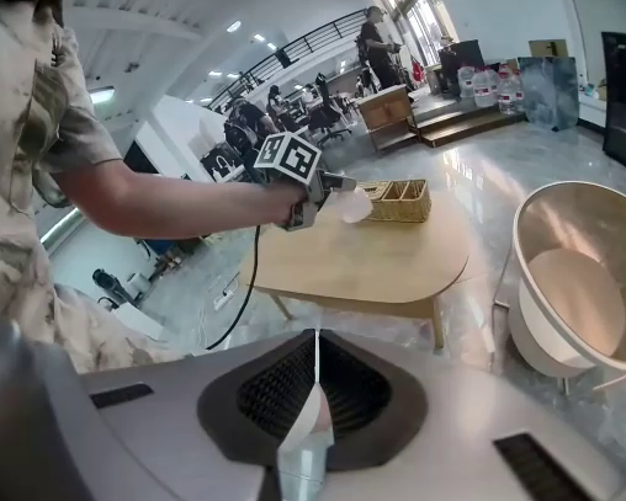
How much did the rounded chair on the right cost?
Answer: The photo can't show its price.
For this image, determine the depth of the table at pixel (x=366, y=260). Give it in m. Leave out the unit.
Answer: 0.62
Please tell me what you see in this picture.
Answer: Someone in a light short-sleeved top holds a device over a light wooden table with a woven container on it, with a rounded chair to the right and people and desks in the background.
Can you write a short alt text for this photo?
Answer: A person wearing a device with a black-and-white marker cube reaches over a wooden table in a large indoor workspace.
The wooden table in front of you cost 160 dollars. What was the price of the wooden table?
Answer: The wooden table cost 160 dollars.
